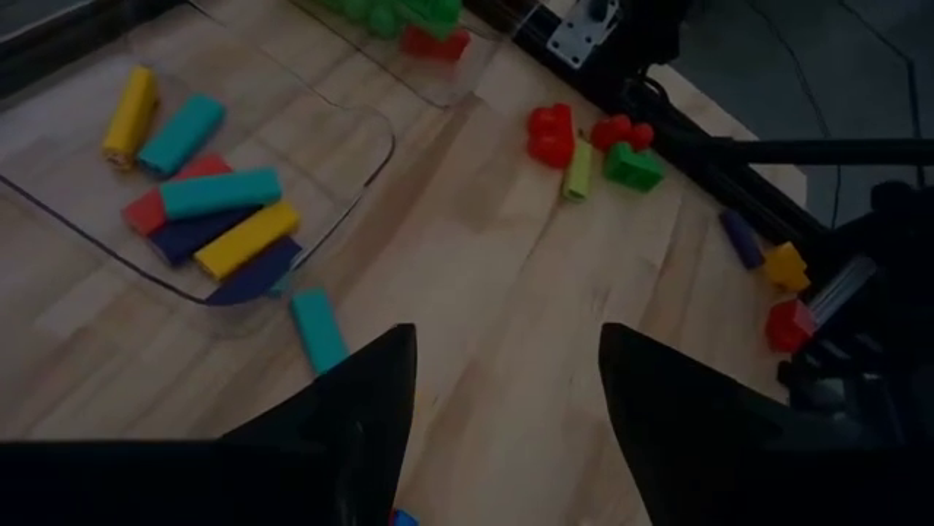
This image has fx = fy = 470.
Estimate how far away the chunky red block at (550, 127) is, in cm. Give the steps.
Real size ≈ 6.3 cm
Edges: (550, 107), (550, 165)
Size in the image = 165 - 107 = 58 px
Depth = focal length · real size / size in the image = 470 · 6.3 / 58 = 51.1 cm
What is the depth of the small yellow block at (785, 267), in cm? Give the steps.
Real size ≈ 5.8 cm
Edges: (775, 247), (796, 290)
Size in the image = √((796 - 775)² + (290 - 247)²) = 48 px
Depth = focal length · real size / size in the image = 470 · 5.8 / 48 = 56.8 cm
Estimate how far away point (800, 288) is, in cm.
57.1
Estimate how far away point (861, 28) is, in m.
3.496
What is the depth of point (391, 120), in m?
0.453
